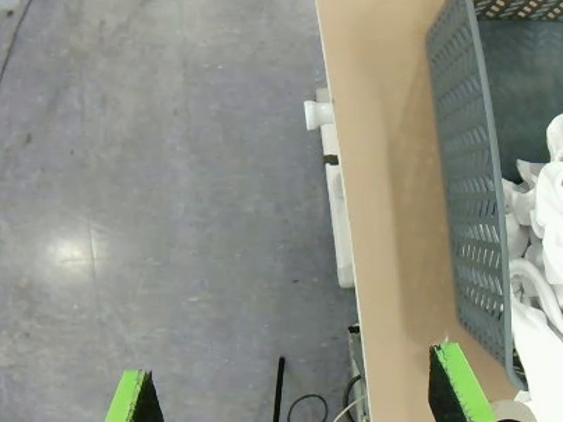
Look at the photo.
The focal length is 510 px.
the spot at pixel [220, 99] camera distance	1.30 meters
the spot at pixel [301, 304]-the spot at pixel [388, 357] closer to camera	the spot at pixel [388, 357]
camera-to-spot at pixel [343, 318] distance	1.31 meters
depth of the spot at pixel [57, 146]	1.31 meters
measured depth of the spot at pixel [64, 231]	1.31 meters
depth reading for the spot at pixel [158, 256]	1.31 meters
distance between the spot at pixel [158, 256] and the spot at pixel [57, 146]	0.42 meters
